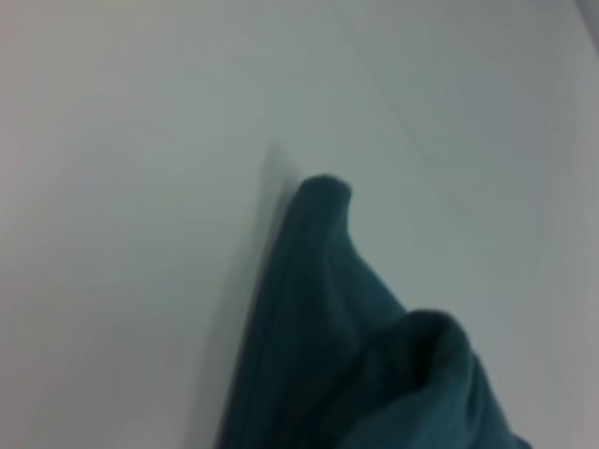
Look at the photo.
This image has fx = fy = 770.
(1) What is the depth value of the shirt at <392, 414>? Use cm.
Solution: Seen from the camera, the shirt at <392, 414> lies at a depth of 20.5 centimeters.
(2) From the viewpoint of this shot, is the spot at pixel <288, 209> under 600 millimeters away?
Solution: yes
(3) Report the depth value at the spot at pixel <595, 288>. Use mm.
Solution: The spot at pixel <595, 288> lies at roughly 593 millimeters from the camera.
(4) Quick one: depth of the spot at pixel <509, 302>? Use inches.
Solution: The camera is separated from the spot at pixel <509, 302> by 16.5 inches.
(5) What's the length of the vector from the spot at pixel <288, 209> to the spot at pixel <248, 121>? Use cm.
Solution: The Euclidean distance from the spot at pixel <288, 209> to the spot at pixel <248, 121> measures 3.2 centimeters.
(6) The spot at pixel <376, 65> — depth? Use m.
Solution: From the lens, the spot at pixel <376, 65> is about 0.356 meters away.
